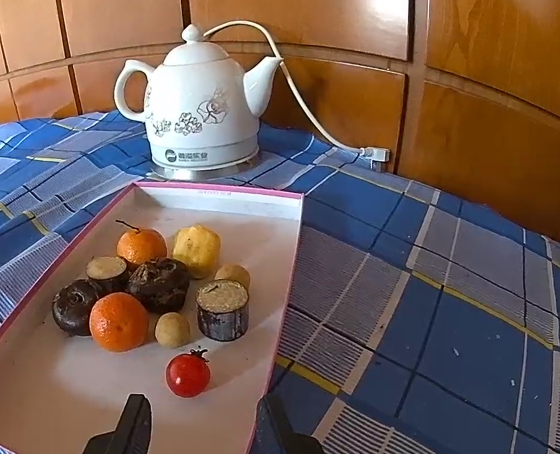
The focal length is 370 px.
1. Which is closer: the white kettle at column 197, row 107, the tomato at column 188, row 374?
the tomato
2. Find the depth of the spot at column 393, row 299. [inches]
11.8 in
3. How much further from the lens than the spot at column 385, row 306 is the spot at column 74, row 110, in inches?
21.5 in
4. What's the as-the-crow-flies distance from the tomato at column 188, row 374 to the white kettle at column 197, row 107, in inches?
12.8 in
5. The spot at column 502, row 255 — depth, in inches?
14.9 in
